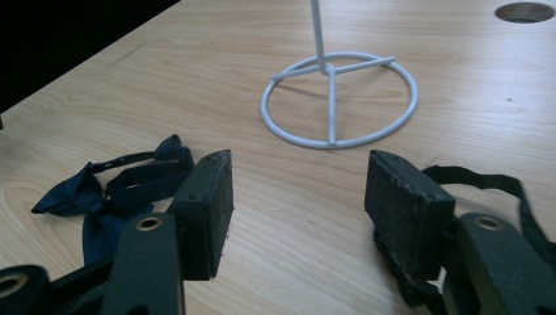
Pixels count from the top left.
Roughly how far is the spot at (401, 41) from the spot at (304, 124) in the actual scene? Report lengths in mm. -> roughly 154 millimetres
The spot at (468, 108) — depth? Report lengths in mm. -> It's roughly 217 millimetres from the lens.
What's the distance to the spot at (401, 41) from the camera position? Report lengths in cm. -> Its depth is about 29.9 centimetres.
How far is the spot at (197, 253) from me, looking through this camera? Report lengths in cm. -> 7.3 centimetres from the camera.
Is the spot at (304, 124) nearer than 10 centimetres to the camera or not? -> no
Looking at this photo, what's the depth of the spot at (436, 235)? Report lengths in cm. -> Approximately 7.2 centimetres.
